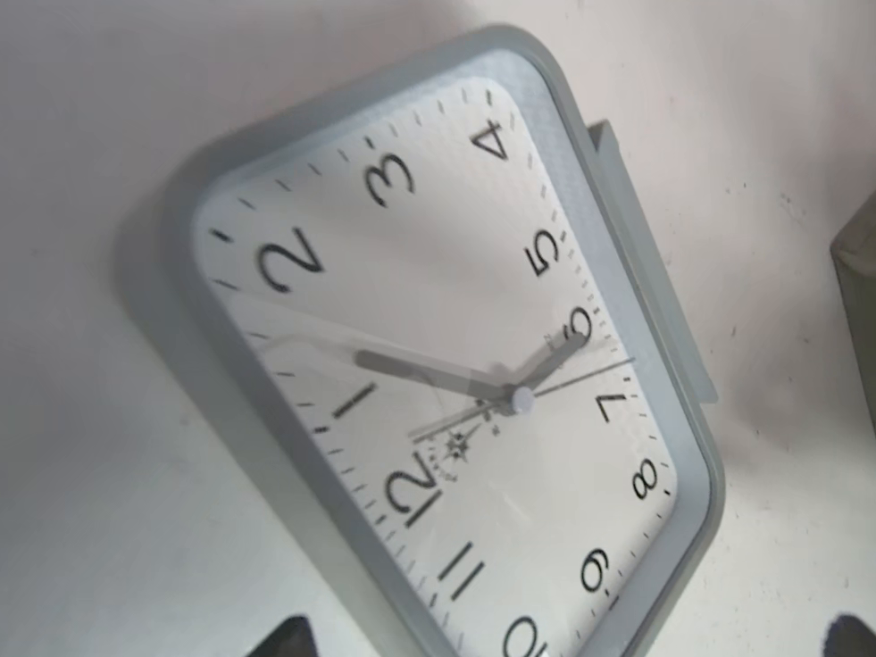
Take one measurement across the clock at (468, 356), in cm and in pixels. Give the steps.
Real span ~ 15.9 cm
Edges: (287, 111), (663, 619)
Apparent span = sqrt((663 - 287)**2 + (619 - 111)**2) = 632 px
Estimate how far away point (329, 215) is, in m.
0.12
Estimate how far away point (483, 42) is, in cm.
14.7
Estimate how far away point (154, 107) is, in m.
0.13
